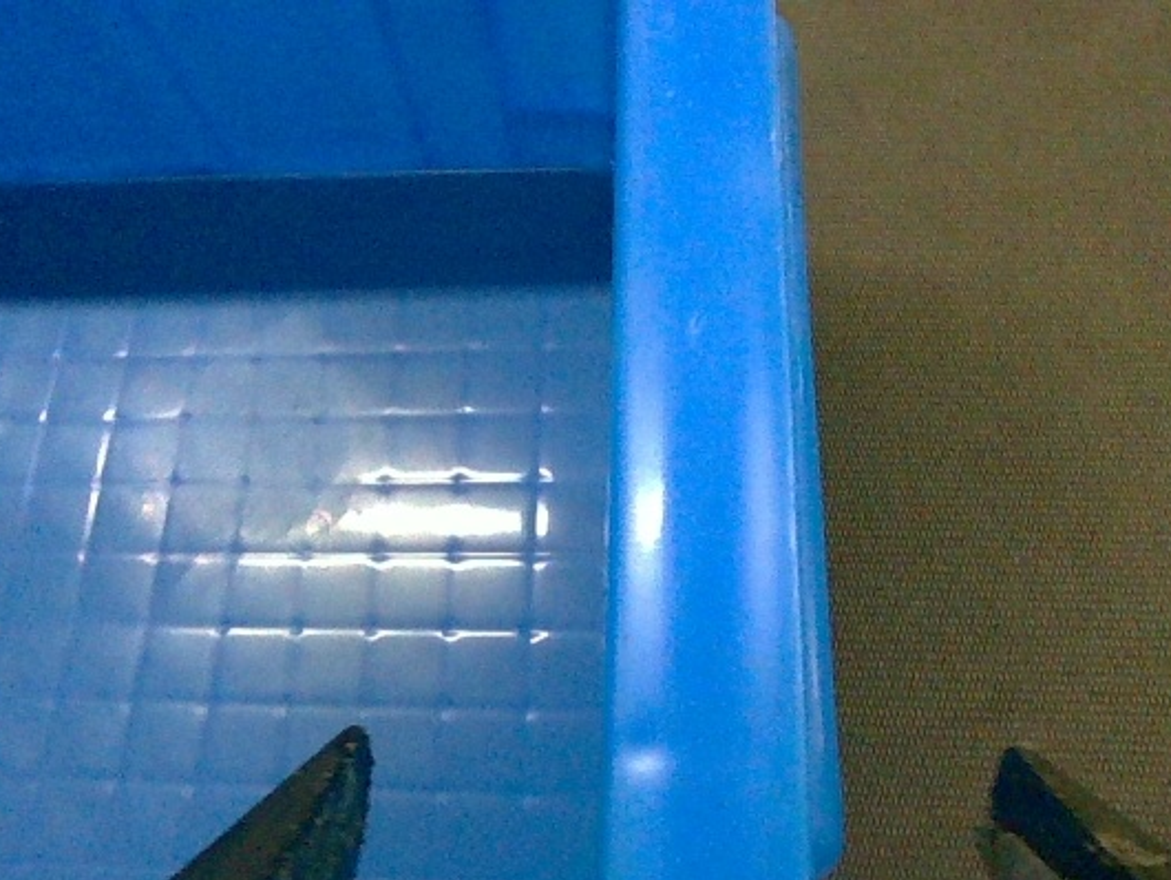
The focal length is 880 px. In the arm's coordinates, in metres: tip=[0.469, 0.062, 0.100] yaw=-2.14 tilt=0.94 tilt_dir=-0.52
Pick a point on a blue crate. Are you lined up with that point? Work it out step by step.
Blue crate: at (403, 425)
Spot straight below the gripper: (661, 746)
Gap right in the image ≈ -0.071 m
Gap up in the image ≈ 0.115 m
Image right, in the arm's axes = (cos(yaw), sin(yaw)) = (cos(-2.14), sin(-2.14)) = (-0.539, -0.842)
Image up, in the arm's axes = (-sin(yaw), cos(yaw)) = (0.842, -0.539)
Move = gap right * image right + gap up * image up = -0.071 * (-0.539, -0.842) + 0.115 * (0.842, -0.539) = (0.135, -0.002) m
New position = tip + move = (0.469, 0.062) + (0.135, -0.002) = (0.604, 0.060) m
Length of the move = sqrt(0.135^2 + (-0.002)^2) = 0.135 m
Lined up (within 0.02 m)? 0.135 >= 0.02, so no
